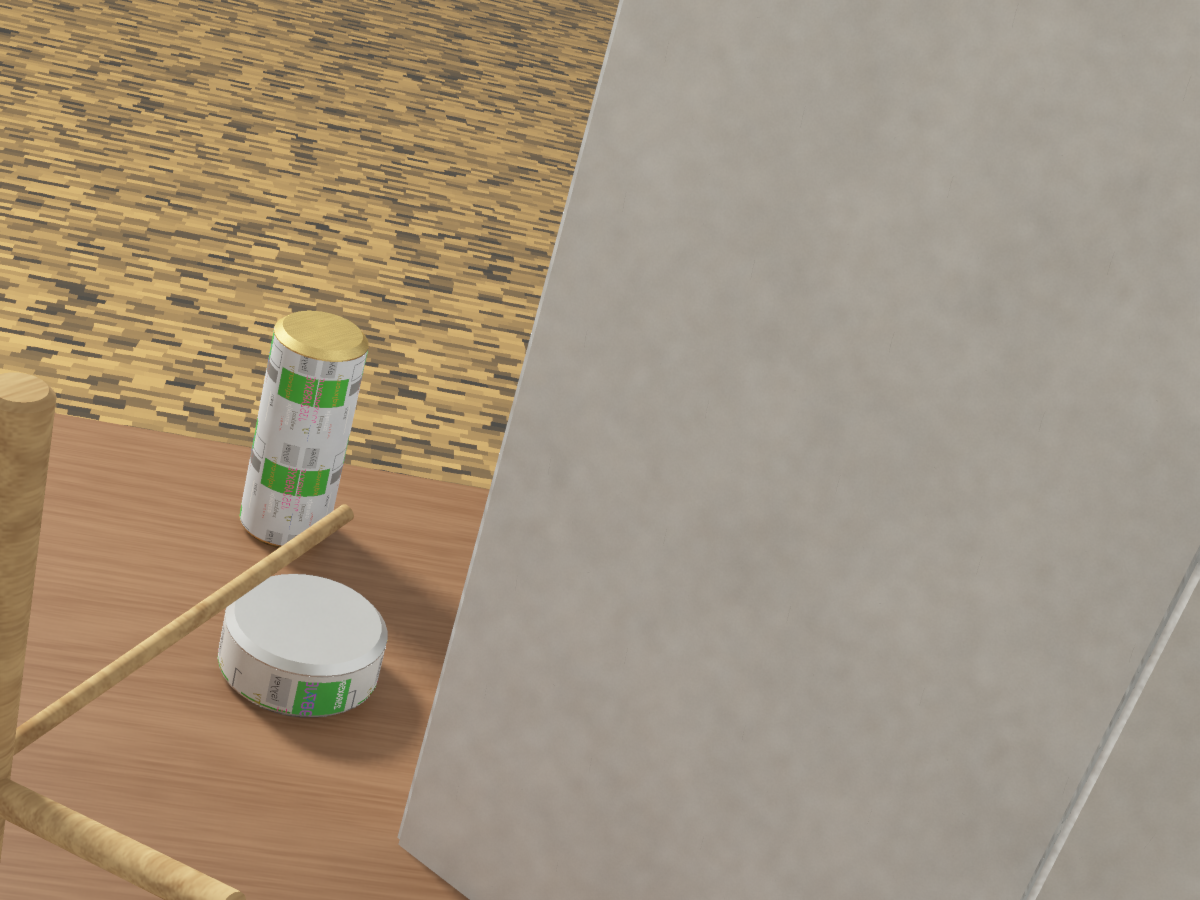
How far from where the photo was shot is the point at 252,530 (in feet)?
3.388

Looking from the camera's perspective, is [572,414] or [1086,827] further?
[572,414]

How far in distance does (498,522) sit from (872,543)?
0.178 meters

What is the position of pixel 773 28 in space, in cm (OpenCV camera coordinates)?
(6.0, -14.7, 61.9)

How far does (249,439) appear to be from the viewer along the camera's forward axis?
2725 mm

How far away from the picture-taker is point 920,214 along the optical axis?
60.6 centimetres

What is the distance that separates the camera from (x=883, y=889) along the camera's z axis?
692 mm

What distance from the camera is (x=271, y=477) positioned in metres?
1.012

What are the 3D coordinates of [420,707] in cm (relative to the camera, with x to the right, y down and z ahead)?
(-9.5, 13.7, 94.6)

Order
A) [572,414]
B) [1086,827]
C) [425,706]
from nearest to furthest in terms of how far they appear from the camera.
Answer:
[1086,827] < [572,414] < [425,706]

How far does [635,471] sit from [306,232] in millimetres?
2798

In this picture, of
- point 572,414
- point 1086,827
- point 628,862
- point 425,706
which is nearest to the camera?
point 1086,827

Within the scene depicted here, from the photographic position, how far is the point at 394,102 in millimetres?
4140

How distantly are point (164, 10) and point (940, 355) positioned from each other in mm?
3977

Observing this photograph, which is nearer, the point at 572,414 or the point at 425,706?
the point at 572,414

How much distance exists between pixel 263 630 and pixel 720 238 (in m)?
0.376

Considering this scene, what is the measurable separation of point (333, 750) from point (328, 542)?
0.608ft

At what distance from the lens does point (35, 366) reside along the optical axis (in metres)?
2.748

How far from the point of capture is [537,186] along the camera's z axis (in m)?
3.919

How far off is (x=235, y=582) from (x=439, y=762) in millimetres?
272

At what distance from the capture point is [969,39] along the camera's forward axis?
579 mm

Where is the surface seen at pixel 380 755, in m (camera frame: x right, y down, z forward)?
(-0.112, 0.155, 0.905)
